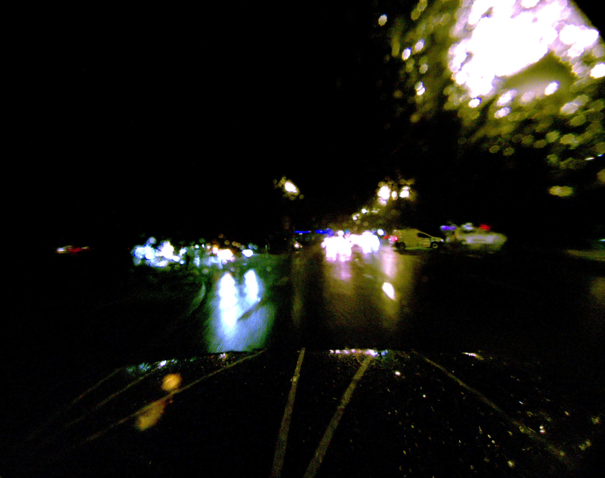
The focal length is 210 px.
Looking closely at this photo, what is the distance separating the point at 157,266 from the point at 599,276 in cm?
2166

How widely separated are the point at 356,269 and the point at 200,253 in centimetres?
2679

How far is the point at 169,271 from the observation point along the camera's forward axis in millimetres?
12425

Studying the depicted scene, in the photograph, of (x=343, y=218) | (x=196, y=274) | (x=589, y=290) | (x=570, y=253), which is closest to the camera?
(x=589, y=290)

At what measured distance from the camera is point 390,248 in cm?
1975

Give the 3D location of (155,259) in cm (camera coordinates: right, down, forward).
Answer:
(-1523, 189, 2188)

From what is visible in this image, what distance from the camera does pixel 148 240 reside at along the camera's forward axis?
252 feet

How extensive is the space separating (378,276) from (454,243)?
18.2 metres

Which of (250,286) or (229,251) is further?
(229,251)

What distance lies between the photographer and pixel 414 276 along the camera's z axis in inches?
313

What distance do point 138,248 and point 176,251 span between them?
1651 cm

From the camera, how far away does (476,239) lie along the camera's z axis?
2112cm

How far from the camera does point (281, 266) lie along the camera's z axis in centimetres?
1289

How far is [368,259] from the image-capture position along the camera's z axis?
13.6 metres

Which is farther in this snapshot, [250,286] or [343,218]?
[343,218]

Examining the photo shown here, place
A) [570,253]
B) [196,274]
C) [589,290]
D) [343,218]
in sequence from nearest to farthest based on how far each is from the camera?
[589,290], [196,274], [570,253], [343,218]

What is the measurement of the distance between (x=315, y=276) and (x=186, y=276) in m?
5.60

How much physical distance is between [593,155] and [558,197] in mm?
1668

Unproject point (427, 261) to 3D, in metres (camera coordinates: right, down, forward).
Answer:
(6.81, 1.10, 11.72)

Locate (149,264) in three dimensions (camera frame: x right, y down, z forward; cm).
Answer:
(-1270, 187, 1749)

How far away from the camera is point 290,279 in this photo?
8.78 metres

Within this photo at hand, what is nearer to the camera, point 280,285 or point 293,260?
point 280,285

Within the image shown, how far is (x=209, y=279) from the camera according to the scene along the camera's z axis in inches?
388
